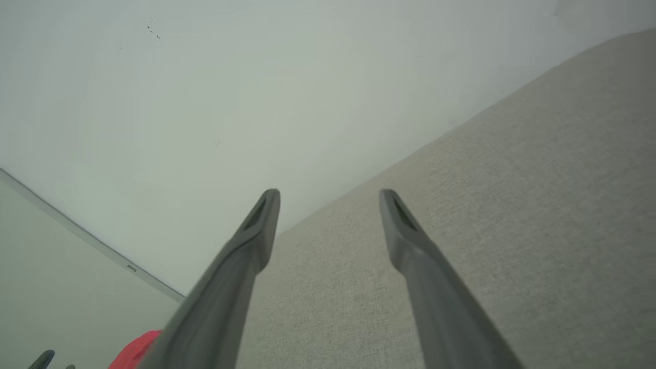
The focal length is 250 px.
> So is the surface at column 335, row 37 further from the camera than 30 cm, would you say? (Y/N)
Y
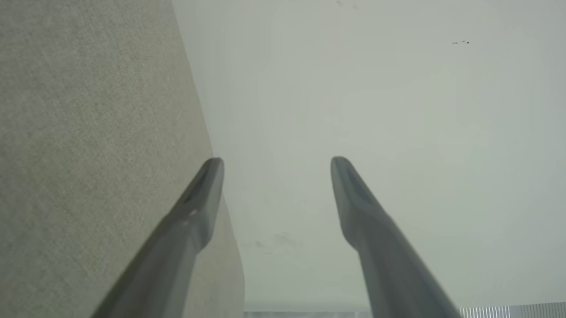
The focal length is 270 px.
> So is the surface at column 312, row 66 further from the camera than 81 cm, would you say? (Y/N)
N
